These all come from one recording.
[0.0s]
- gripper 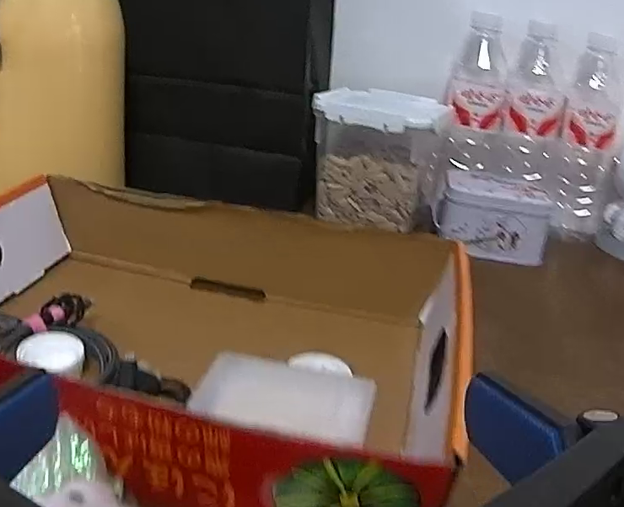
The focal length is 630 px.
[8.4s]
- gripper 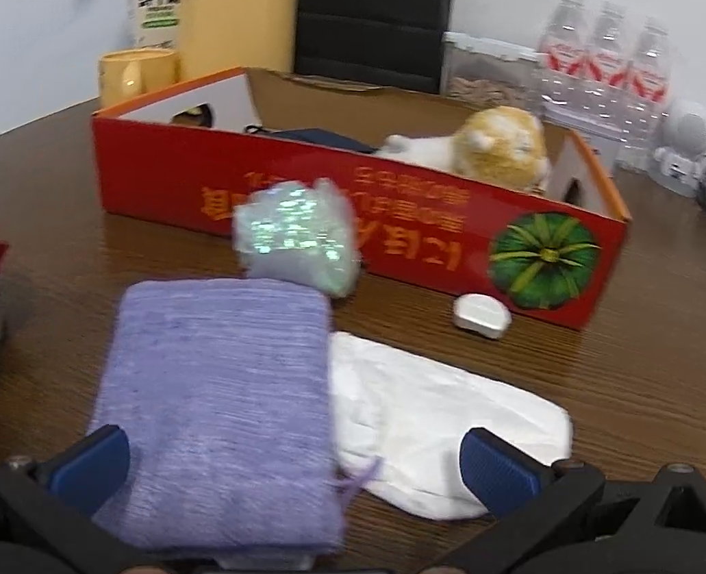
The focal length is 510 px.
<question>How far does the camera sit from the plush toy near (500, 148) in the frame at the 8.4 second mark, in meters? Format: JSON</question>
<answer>{"result_m": 0.289}</answer>
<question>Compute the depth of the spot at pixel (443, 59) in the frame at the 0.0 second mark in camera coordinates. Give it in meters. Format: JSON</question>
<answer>{"result_m": 0.650}</answer>
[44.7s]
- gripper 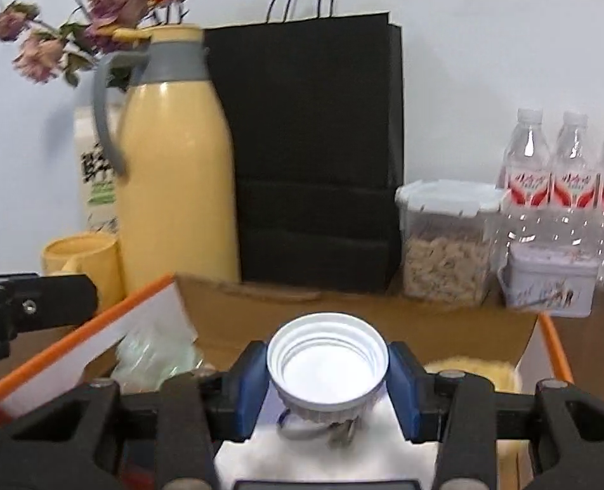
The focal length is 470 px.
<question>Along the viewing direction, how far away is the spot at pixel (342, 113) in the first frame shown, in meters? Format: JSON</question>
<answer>{"result_m": 0.562}</answer>
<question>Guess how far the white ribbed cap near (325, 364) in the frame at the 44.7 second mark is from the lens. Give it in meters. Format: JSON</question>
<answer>{"result_m": 0.135}</answer>
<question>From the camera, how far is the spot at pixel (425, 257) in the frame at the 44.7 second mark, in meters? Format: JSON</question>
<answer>{"result_m": 0.513}</answer>
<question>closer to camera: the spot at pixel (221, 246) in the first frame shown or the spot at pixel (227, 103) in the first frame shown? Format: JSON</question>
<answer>{"result": "spot at pixel (221, 246) in the first frame shown"}</answer>
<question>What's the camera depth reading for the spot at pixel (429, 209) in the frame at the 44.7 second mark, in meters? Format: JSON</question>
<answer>{"result_m": 0.488}</answer>
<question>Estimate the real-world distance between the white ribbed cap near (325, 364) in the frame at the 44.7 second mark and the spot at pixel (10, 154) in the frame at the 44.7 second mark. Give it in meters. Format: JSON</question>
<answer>{"result_m": 1.023}</answer>
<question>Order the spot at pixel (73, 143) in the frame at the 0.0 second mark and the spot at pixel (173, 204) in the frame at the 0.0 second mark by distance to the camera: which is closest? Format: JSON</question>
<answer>{"result": "spot at pixel (173, 204) in the frame at the 0.0 second mark"}</answer>
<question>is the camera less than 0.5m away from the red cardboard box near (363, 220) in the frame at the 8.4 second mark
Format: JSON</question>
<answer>{"result": true}</answer>
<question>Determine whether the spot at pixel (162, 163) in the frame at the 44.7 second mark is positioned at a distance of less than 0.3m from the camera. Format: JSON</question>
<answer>{"result": false}</answer>
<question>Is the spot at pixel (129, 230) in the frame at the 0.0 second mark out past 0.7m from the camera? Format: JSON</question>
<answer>{"result": false}</answer>
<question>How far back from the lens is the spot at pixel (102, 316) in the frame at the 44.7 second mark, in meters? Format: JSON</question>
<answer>{"result_m": 0.334}</answer>
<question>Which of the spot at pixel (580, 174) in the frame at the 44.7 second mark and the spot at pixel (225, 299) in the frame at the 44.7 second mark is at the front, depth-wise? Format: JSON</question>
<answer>{"result": "spot at pixel (225, 299) in the frame at the 44.7 second mark"}</answer>
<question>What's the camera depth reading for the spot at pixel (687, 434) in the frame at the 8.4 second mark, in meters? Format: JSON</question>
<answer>{"result_m": 0.209}</answer>
